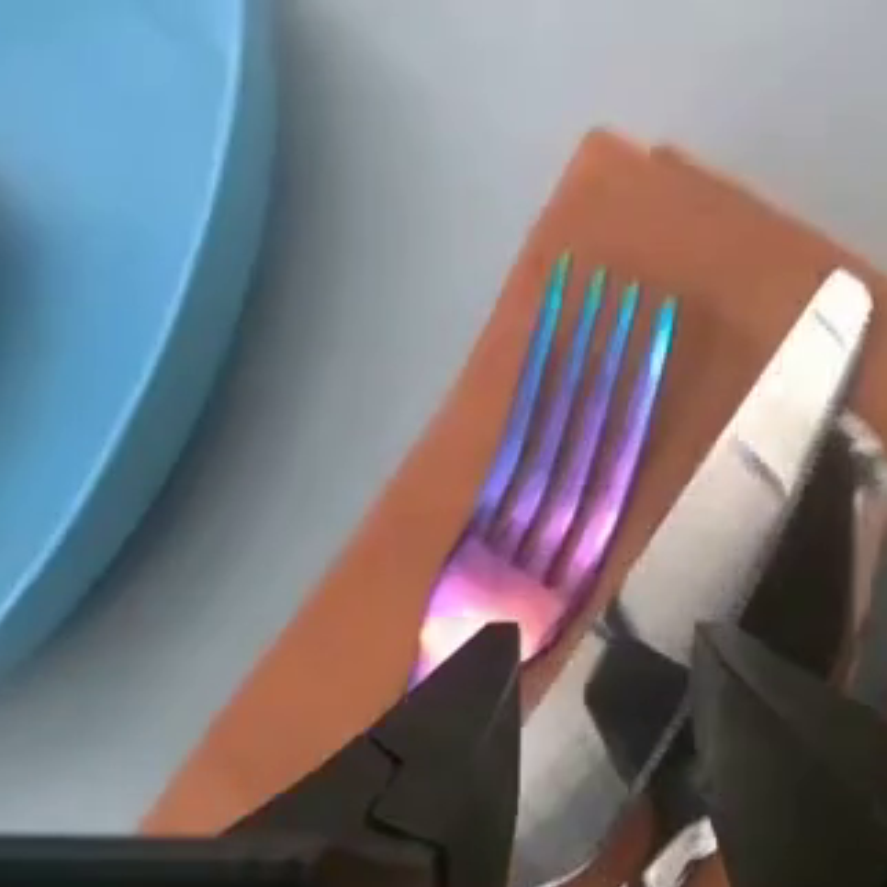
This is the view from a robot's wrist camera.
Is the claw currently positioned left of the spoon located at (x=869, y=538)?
Yes.
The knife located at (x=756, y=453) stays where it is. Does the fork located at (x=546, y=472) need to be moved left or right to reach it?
Right.
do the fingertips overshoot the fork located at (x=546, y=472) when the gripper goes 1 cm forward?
No.
